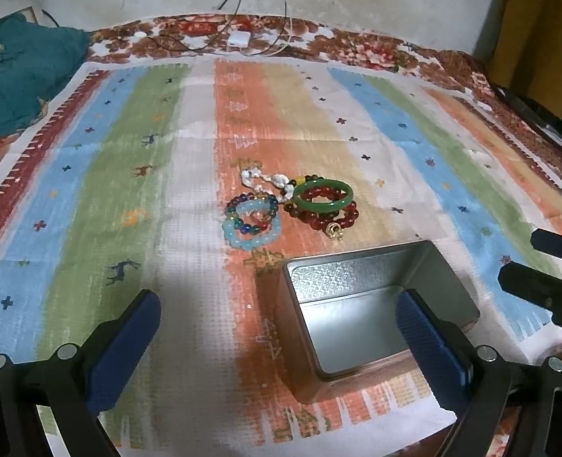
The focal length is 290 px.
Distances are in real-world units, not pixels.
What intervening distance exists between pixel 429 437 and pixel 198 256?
0.906ft

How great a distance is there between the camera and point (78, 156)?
356 mm

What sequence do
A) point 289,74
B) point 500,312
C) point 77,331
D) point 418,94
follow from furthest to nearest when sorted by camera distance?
point 418,94 → point 289,74 → point 500,312 → point 77,331

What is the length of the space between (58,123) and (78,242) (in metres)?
0.345

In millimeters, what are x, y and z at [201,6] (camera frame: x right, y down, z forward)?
(-299, -822, 813)

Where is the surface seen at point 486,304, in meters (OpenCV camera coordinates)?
(0.242, 0.093, 0.271)

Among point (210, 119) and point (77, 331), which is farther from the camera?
point (210, 119)

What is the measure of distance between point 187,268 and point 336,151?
301 mm

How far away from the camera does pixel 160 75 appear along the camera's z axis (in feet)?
1.917

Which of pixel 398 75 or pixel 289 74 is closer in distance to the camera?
pixel 289 74

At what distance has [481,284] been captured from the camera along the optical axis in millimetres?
292

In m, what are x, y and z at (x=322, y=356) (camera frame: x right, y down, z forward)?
(0.035, 0.107, 0.223)

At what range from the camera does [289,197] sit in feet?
1.112

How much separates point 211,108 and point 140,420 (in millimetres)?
493

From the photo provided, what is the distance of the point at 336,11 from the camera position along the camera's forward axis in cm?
89.9

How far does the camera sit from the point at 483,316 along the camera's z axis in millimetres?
256

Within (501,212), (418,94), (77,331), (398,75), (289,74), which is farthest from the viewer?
(398,75)

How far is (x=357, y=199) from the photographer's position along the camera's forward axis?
37.3 centimetres

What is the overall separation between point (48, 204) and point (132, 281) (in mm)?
185

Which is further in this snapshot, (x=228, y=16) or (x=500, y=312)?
(x=228, y=16)

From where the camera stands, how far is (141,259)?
10.22 inches

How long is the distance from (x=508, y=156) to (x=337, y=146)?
55.2 cm

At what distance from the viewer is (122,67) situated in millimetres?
618
